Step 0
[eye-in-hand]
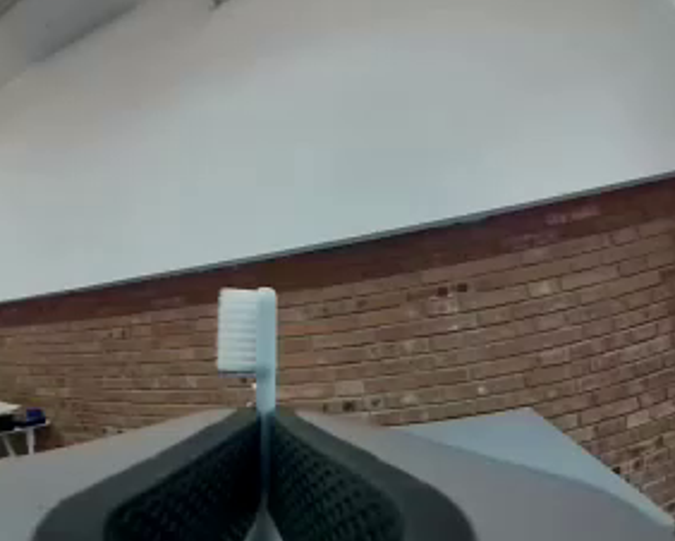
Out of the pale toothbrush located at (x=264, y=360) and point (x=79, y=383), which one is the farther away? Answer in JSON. {"value": "point (x=79, y=383)"}
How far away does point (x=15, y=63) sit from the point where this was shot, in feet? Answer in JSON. {"value_ft": 5.7}
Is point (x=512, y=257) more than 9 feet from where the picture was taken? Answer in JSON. {"value": false}
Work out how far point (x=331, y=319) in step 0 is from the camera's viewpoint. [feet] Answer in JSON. {"value_ft": 4.6}
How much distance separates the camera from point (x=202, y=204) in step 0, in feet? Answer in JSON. {"value_ft": 4.5}
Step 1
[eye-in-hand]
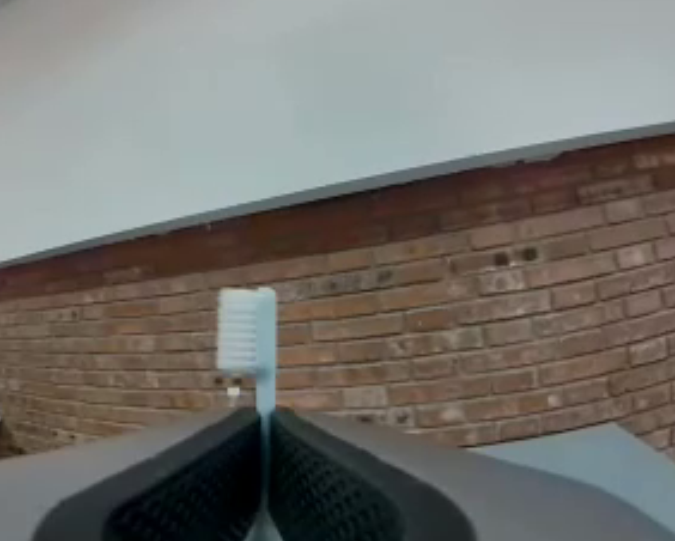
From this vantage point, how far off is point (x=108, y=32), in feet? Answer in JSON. {"value_ft": 3.4}
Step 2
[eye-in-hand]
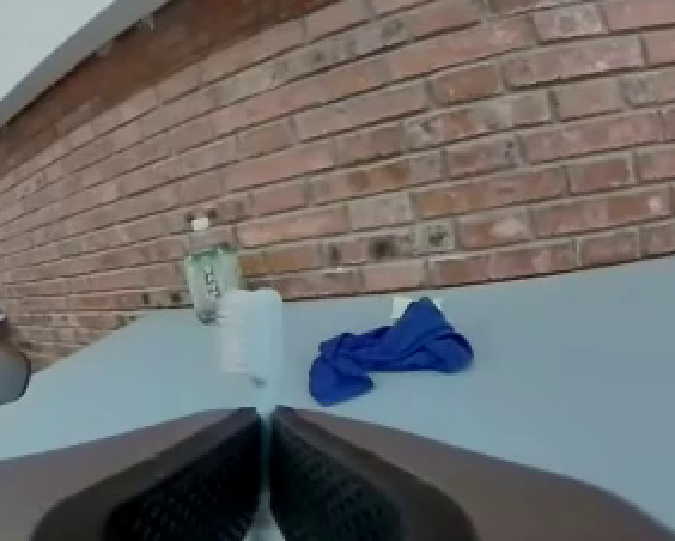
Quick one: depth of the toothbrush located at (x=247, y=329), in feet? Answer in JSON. {"value_ft": 0.3}
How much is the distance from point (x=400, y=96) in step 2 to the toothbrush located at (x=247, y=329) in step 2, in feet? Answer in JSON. {"value_ft": 1.9}
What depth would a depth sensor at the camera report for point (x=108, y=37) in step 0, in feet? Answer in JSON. {"value_ft": 5.4}
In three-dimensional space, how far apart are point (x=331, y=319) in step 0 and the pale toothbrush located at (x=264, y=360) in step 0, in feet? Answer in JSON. {"value_ft": 4.2}
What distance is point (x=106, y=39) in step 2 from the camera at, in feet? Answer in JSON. {"value_ft": 2.0}
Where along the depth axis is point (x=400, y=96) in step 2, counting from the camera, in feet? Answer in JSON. {"value_ft": 1.9}
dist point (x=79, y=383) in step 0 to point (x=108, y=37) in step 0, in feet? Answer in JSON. {"value_ft": 6.8}
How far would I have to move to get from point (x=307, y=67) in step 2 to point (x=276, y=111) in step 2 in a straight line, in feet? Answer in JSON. {"value_ft": 0.3}
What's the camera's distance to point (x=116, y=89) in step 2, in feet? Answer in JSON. {"value_ft": 2.4}
